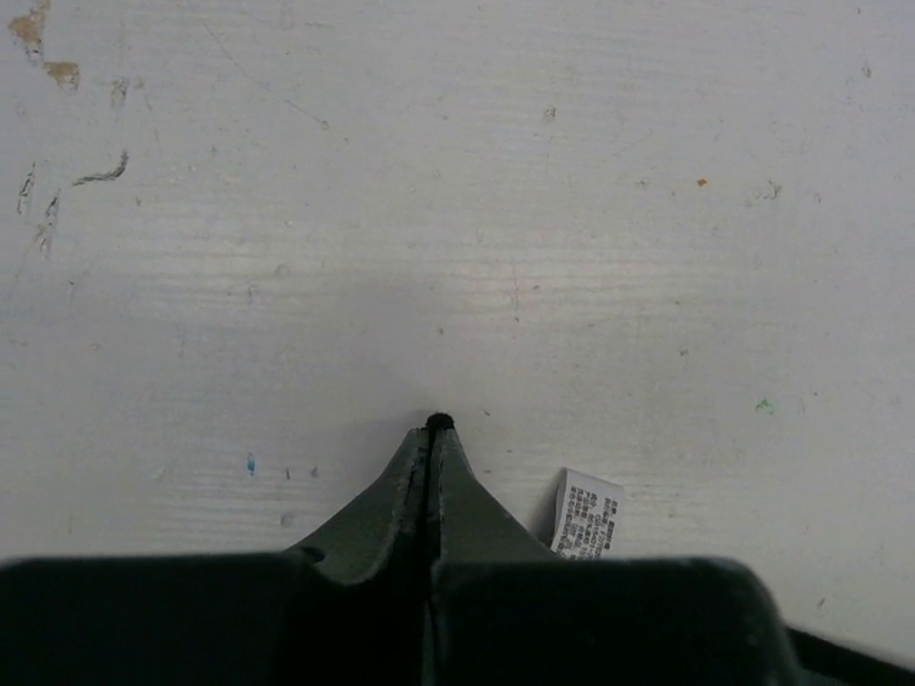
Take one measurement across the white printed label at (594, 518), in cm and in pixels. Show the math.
True span ~ 2.0 cm
Edge pixels: (555, 510), (617, 524)
Span in pixels = sqrt((617 - 555)**2 + (524 - 510)**2) = 64 px
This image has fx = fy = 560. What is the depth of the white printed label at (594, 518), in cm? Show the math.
Distance from the camera = focal length * true span / span in pixels = 560 * 2.0 / 64 = 17.5 cm
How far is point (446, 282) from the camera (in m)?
0.163
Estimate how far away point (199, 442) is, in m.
0.158
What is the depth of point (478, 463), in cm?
16.7
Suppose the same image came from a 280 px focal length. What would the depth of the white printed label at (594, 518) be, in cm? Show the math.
Distance from the camera = focal length * true span / span in pixels = 280 * 2.0 / 64 = 8.8 cm
